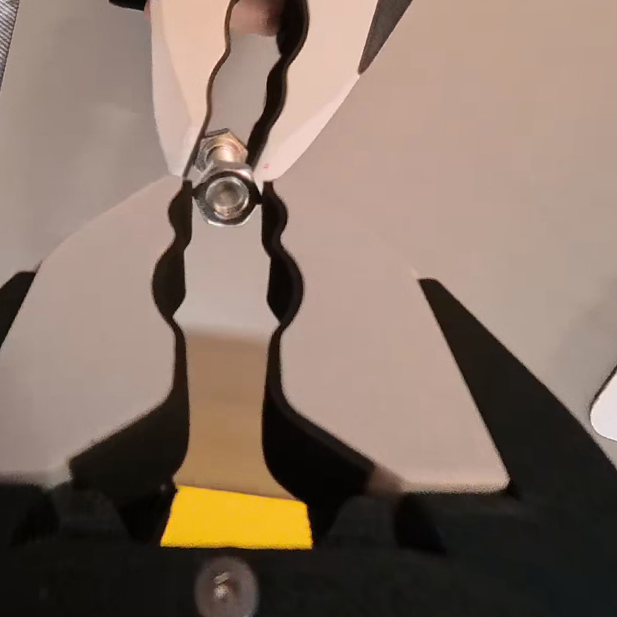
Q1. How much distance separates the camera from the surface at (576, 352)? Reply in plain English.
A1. The surface at (576, 352) sits about 0.459 metres away.

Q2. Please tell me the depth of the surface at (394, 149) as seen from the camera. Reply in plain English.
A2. Roughly 0.347 metres from the viewpoint.

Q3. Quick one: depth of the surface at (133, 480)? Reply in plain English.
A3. 0.073 metres or so.

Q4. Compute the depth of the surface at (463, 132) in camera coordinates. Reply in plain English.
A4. Approximately 0.350 metres.

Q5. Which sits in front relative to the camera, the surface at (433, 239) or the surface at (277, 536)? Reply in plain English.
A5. The surface at (433, 239), I think.

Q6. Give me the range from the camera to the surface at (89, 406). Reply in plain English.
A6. Roughly 0.072 metres.

